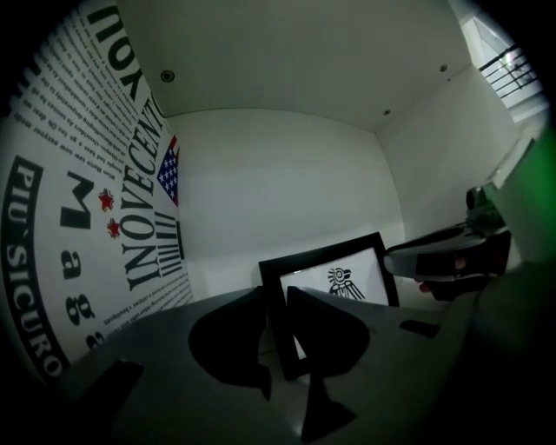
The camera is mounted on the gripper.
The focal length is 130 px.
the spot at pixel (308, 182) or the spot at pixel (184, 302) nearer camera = The spot at pixel (184, 302).
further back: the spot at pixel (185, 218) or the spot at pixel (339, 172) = The spot at pixel (339, 172).
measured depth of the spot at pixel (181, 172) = 115 mm.
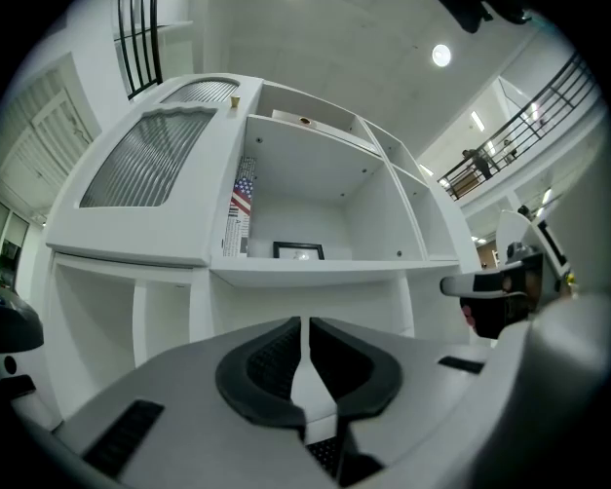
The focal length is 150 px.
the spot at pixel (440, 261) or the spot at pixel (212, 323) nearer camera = The spot at pixel (212, 323).
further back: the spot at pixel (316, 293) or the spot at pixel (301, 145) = The spot at pixel (316, 293).
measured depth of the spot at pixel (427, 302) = 480 mm.
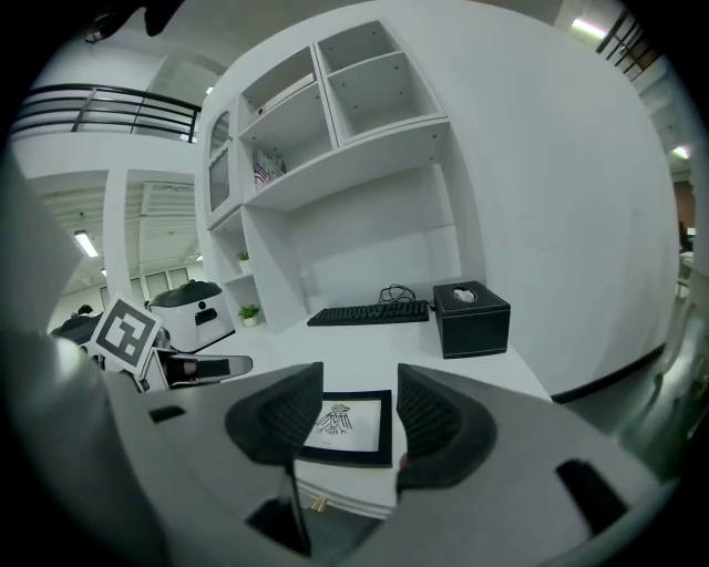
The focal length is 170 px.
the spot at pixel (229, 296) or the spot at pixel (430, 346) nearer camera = The spot at pixel (430, 346).
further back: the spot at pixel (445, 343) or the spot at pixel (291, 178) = The spot at pixel (291, 178).
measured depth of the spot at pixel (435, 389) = 62 mm.
